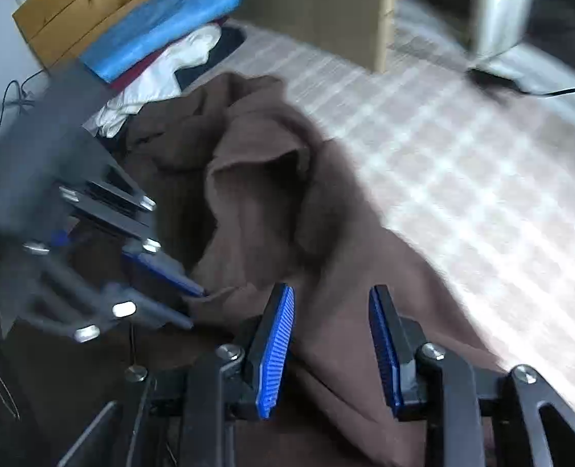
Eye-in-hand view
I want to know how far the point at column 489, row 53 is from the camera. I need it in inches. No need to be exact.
~10 inches
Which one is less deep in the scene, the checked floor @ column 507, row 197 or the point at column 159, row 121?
The checked floor @ column 507, row 197
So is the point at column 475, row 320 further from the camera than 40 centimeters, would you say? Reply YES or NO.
NO
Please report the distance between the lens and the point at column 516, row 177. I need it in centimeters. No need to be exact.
~21 centimeters
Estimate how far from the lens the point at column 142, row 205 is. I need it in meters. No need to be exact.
~0.18 meters
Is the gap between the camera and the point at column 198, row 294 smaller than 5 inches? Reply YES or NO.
NO
